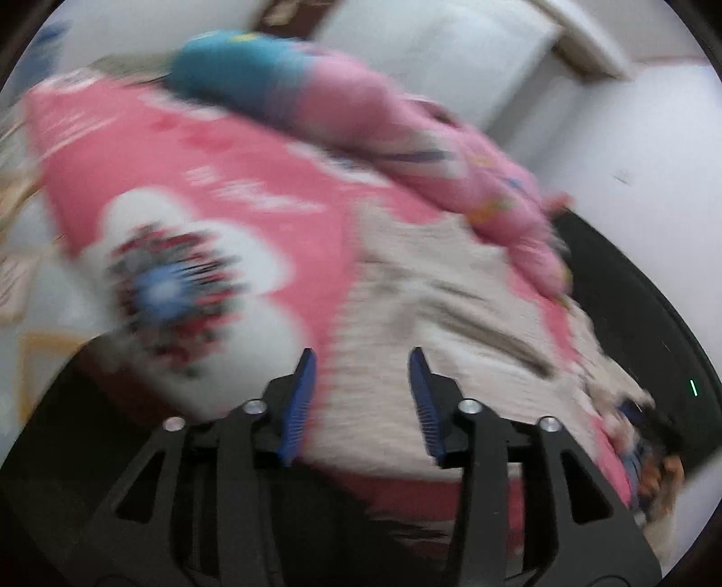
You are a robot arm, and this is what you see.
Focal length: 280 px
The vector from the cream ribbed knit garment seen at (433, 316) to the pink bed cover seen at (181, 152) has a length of 40.7 cm.
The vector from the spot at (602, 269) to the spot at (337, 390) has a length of 137.6 cm.
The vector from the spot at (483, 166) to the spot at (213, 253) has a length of 85.0 cm.
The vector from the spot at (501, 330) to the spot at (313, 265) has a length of 26.4 cm.
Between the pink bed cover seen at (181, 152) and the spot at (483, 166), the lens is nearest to the pink bed cover seen at (181, 152).
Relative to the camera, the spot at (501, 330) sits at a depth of 34.9 cm.
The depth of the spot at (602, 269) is 94.5 cm.
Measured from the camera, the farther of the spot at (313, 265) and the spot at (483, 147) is the spot at (483, 147).
